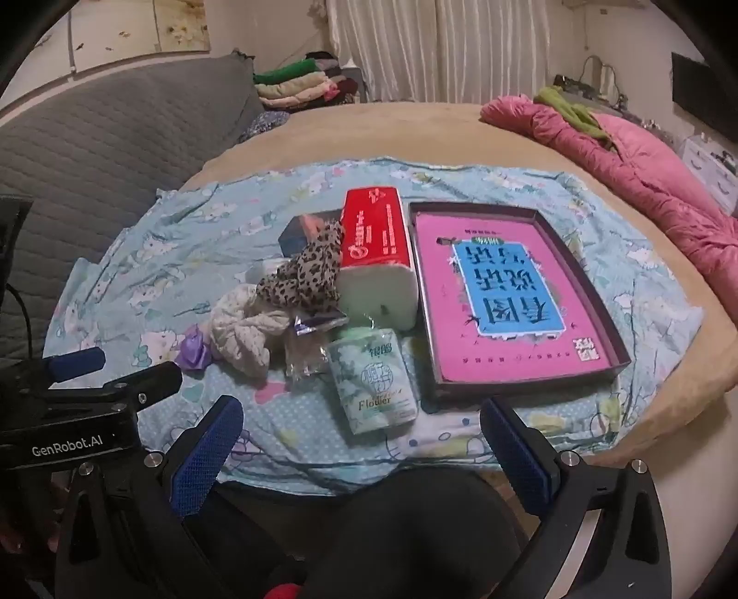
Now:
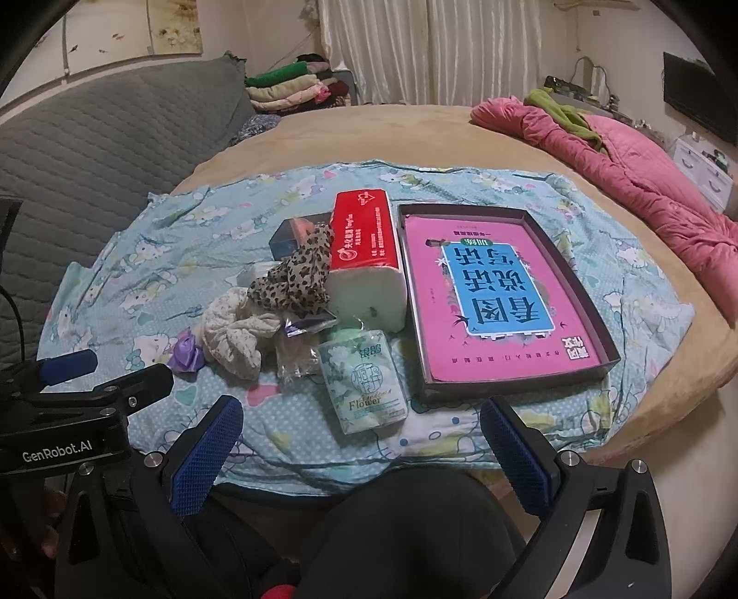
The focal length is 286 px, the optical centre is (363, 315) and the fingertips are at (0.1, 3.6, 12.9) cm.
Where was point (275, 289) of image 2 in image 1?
[285, 286]
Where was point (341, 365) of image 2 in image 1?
[351, 364]
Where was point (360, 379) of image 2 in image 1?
[370, 379]
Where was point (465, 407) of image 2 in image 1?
[475, 408]
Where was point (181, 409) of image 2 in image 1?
[187, 407]
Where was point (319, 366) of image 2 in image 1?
[329, 365]
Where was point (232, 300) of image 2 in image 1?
[240, 297]
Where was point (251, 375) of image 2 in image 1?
[259, 373]
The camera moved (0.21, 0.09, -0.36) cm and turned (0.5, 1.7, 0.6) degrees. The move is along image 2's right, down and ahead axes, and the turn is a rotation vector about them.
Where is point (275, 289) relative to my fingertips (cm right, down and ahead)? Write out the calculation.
In image 1: (285, 286)
Lens distortion: small
Corrected for the turn = (285, 286) rotated by (-0.5, -1.7, -0.6) degrees = (276, 289)
Parallax in x = 276 - 275 = 1 px, too small to triangulate
Depth by eye ≈ 26.5 cm
Right of the camera ≈ -8.5 cm
Down from the camera ≈ -2.5 cm
From the fingertips = (right, down, depth) - fingertips = (-8.5, -2.5, 26.5) - (0.1, 3.6, 12.9) = (-8.6, -6.1, 13.6) cm
Between the fingers? no
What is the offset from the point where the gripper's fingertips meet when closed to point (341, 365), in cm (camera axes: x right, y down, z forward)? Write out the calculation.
In image 1: (351, 364)
Lens distortion: small
Corrected for the turn = (351, 364) rotated by (-0.5, -1.7, -0.6) degrees = (343, 367)
Parallax in x = 343 - 341 = 2 px, too small to triangulate
Depth by eye ≈ 22.7 cm
Right of the camera = (x - centre x) × depth / focal length = (341 - 363) × 22.7 / 286 = -1.7 cm
Down from the camera = (y - centre y) × depth / focal length = (365 - 315) × 22.7 / 286 = 4.0 cm
From the fingertips = (right, down, depth) - fingertips = (-1.7, 4.0, 22.7) - (0.1, 3.6, 12.9) = (-1.8, 0.4, 9.8) cm
Between the fingers? no
